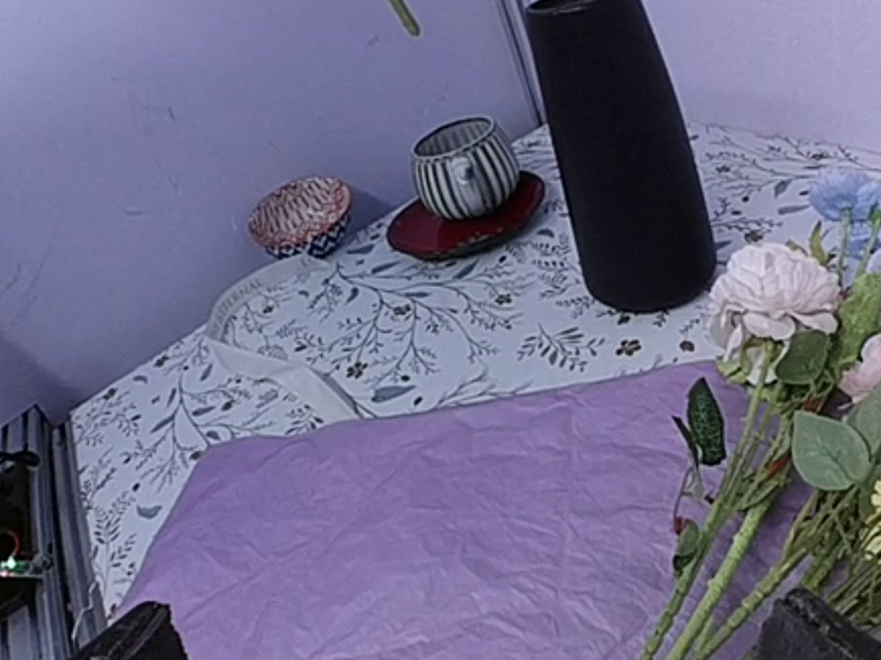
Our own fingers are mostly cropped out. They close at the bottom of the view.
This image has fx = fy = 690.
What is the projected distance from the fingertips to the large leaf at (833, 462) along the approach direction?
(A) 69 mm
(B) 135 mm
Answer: B
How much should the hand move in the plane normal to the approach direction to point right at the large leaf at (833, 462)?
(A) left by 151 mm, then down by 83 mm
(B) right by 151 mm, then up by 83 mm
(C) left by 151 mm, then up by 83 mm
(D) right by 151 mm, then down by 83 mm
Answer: D
